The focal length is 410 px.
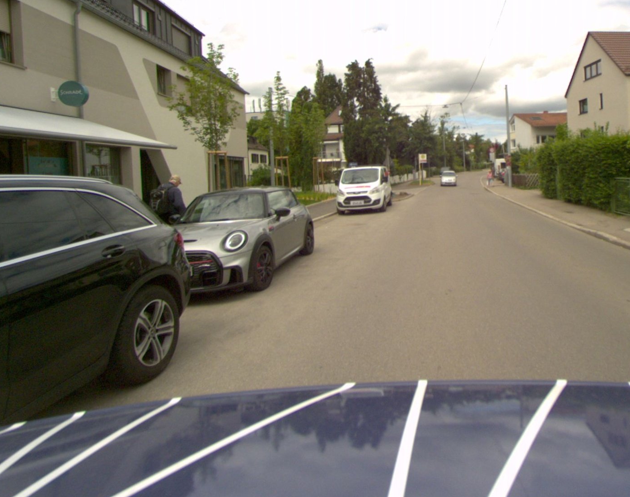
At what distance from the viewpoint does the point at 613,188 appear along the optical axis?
11.2 meters

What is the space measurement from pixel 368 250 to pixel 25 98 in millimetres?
9889

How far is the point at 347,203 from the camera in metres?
16.4

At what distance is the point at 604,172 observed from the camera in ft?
37.1

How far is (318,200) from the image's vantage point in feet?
78.2

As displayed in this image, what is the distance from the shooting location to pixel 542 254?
293 inches

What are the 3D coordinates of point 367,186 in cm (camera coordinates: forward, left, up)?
(1650, -219, 247)

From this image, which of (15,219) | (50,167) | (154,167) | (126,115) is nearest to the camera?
(15,219)

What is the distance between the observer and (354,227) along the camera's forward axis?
44.2ft

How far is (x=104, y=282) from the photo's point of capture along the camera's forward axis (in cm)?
349

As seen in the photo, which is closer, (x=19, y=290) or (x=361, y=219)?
(x=19, y=290)

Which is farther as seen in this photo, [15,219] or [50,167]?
[50,167]

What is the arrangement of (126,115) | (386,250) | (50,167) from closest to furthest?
1. (386,250)
2. (50,167)
3. (126,115)

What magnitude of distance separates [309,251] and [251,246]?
269 centimetres

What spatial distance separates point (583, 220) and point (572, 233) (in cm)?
230

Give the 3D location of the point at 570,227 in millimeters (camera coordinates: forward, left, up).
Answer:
(10440, -7260, 449)

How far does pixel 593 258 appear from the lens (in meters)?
6.87

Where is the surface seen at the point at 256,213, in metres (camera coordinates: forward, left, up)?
(7.30, 0.86, 0.61)

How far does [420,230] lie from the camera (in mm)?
11218

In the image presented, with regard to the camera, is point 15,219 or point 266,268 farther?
point 266,268

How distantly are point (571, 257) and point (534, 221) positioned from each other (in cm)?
583

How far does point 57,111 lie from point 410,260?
1129 centimetres

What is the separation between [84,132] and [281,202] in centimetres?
726
